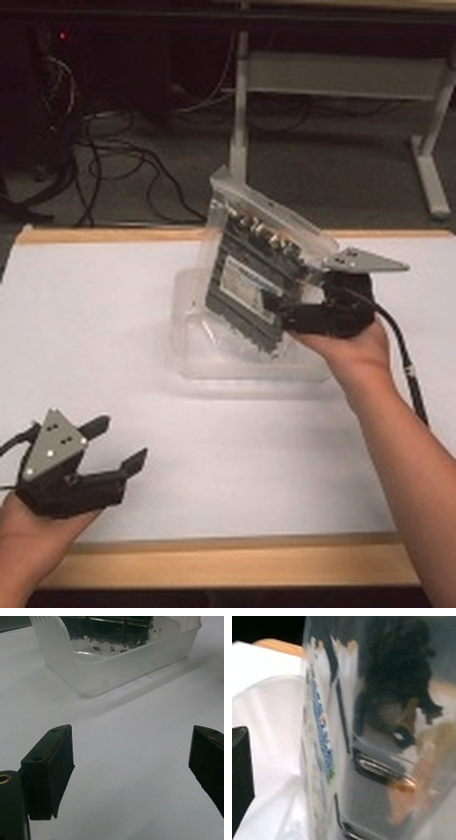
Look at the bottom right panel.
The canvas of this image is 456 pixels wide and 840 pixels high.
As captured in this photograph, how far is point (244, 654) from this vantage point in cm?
49.5

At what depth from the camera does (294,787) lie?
0.274 m

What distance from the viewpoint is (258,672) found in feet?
1.452

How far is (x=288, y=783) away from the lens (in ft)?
0.913

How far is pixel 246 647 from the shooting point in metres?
0.517

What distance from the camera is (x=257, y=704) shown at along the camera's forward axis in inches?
9.40

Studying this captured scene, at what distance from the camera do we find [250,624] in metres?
1.224

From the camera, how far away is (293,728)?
25.9cm
